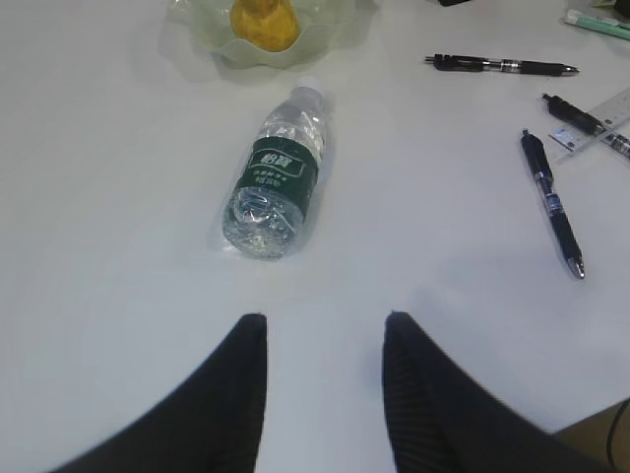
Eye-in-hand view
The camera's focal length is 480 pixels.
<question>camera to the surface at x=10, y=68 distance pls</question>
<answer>Roughly 0.584 m.</answer>
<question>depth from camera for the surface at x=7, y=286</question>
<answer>Roughly 0.411 m.</answer>
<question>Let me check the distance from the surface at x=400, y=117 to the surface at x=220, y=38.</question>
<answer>Roughly 0.234 m.</answer>
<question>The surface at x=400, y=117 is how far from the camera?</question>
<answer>Roughly 0.470 m.</answer>
